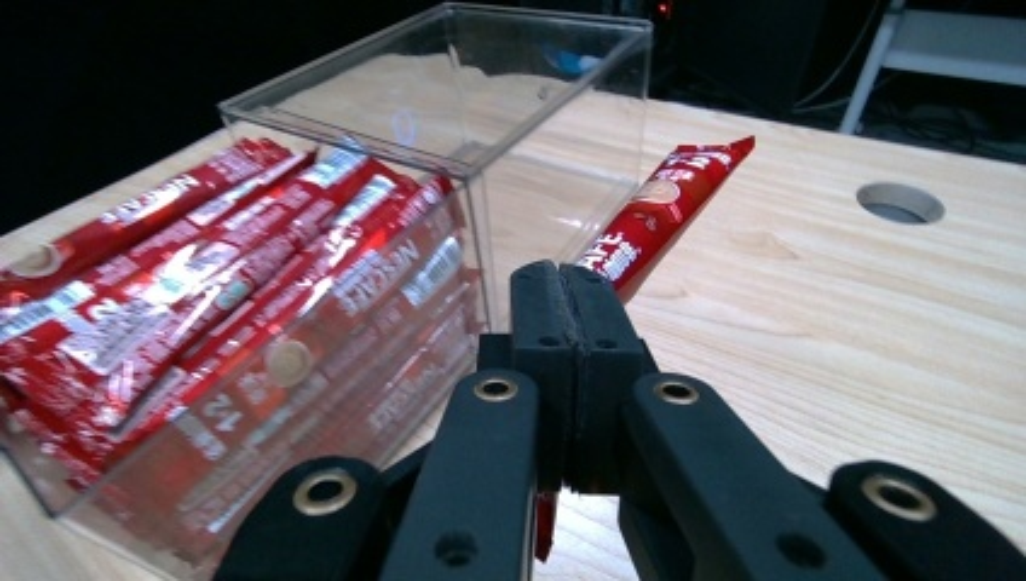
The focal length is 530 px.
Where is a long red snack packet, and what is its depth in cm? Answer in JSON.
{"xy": [39, 272], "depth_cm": 18.6}
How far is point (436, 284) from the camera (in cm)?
21.5
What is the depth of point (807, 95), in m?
1.740
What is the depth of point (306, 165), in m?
0.240
